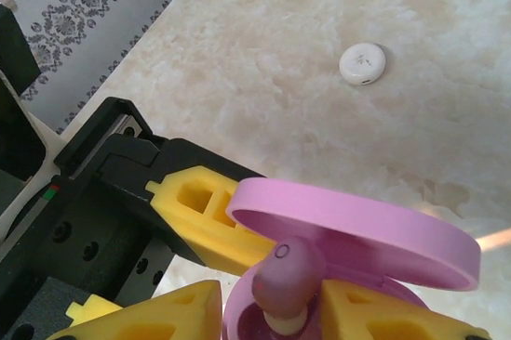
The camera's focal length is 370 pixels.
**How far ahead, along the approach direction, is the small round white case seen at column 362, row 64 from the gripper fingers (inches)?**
12.9 in.

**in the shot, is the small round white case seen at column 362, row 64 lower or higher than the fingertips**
Higher.

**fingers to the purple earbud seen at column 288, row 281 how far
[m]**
0.011 m.

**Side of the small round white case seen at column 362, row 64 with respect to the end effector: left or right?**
Right.

